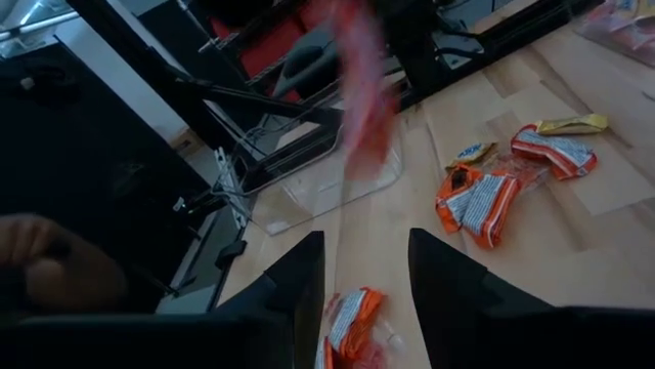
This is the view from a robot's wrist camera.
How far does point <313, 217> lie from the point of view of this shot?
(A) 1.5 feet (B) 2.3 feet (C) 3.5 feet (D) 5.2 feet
(A) 1.5 feet
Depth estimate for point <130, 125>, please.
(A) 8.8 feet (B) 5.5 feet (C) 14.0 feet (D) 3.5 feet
(A) 8.8 feet
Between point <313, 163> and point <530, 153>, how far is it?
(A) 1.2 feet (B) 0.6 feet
(A) 1.2 feet
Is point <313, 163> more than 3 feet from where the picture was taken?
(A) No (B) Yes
(A) No
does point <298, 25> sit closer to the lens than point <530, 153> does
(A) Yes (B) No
(B) No
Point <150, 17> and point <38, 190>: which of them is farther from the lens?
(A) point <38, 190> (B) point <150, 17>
(B) point <150, 17>
